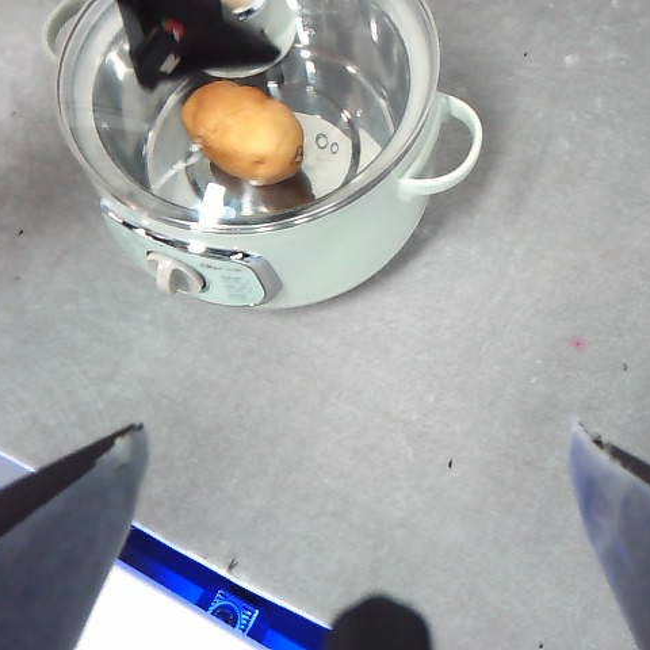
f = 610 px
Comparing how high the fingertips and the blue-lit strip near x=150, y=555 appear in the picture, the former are higher.
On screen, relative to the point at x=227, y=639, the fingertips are higher.
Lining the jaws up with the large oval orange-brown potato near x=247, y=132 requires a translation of 0.081 metres left and 0.044 metres up.
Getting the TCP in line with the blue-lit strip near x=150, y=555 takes 0.149 metres left and 0.227 metres down.
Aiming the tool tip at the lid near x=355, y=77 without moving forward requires 0.011 metres left and 0.078 metres up.
